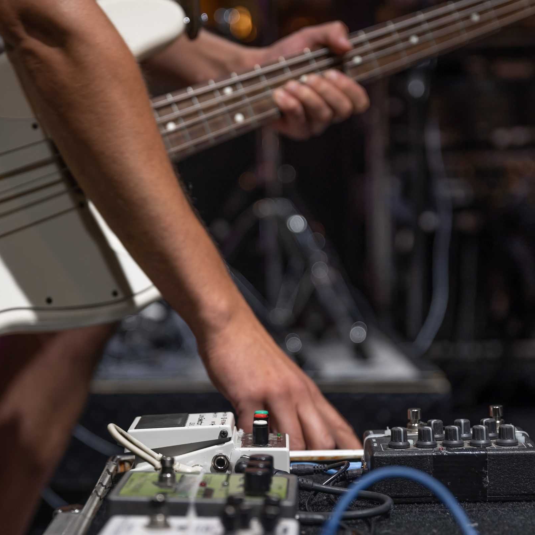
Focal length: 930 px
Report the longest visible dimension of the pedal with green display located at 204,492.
0.130m
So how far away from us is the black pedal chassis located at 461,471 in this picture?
0.712m
